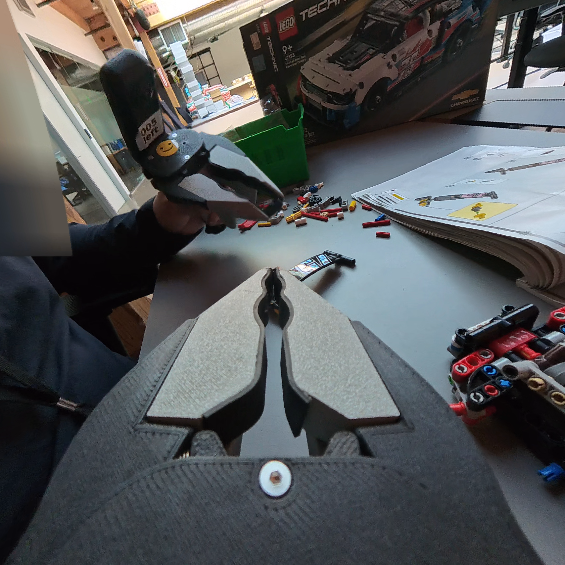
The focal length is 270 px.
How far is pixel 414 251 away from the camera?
27.0cm

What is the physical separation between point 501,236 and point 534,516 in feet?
0.553

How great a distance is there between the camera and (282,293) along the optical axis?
4.46 inches

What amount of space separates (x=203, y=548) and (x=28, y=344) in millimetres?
287

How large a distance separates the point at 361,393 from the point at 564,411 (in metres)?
0.110

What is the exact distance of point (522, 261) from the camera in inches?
7.69

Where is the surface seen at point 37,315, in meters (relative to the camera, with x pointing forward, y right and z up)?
(0.250, -0.239, -0.033)

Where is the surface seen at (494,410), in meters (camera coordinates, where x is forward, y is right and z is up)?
(0.138, 0.109, -0.067)

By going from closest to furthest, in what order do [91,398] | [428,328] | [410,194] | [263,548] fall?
[263,548]
[428,328]
[91,398]
[410,194]

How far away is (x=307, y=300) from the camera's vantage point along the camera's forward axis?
10.7 cm

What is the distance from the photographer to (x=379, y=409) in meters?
0.066

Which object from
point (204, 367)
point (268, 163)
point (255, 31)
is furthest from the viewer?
point (255, 31)

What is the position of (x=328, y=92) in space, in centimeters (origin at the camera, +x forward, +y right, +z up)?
(62.3, 10.0, 42.3)

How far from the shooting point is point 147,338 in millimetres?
286

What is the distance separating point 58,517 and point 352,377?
2.69 inches

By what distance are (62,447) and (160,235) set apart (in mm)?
266

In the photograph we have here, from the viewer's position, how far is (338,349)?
0.274 ft

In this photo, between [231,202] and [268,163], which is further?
[268,163]

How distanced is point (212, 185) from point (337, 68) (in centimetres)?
50.7

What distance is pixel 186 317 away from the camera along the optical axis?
295 mm

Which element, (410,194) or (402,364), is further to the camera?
(410,194)

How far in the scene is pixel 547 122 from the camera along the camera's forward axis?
40.6cm
